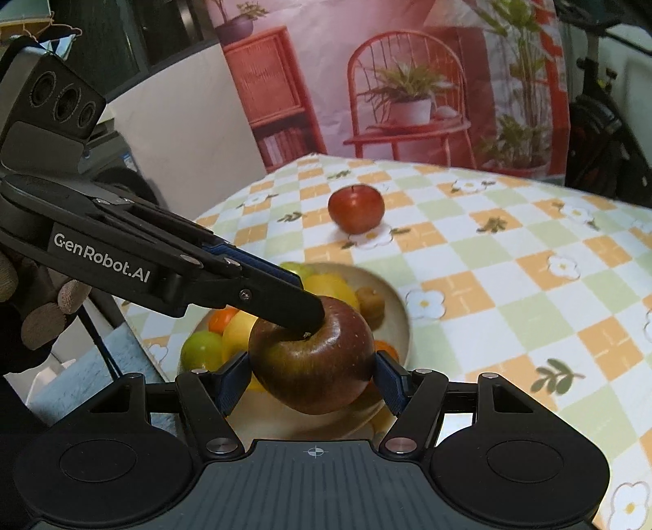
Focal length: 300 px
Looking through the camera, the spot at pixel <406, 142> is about 36 inches away.
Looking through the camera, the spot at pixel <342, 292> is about 9 inches away.
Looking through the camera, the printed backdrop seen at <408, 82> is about 31 inches away.
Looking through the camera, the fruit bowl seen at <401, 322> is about 9 inches away.
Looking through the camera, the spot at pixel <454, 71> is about 29 inches away.
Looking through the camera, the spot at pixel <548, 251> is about 10 inches away.
